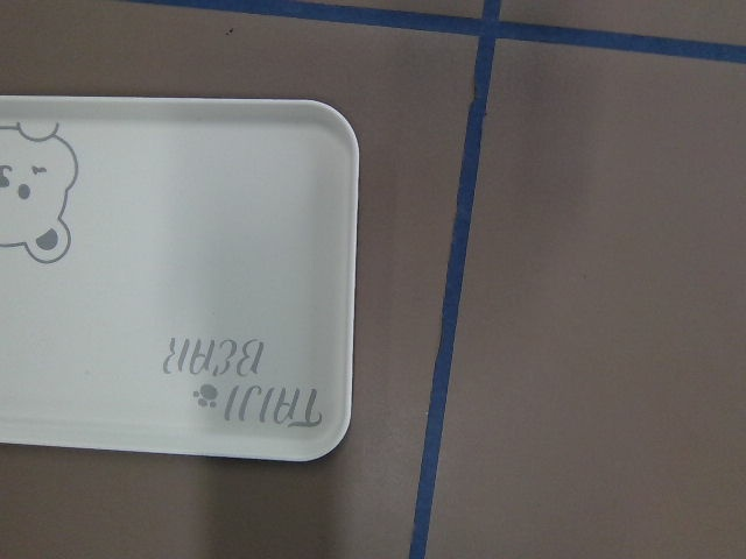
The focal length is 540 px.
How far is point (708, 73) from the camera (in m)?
0.321
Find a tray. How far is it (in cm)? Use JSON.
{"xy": [177, 232], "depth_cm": 34.4}
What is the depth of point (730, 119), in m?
0.322
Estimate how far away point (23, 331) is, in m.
0.354
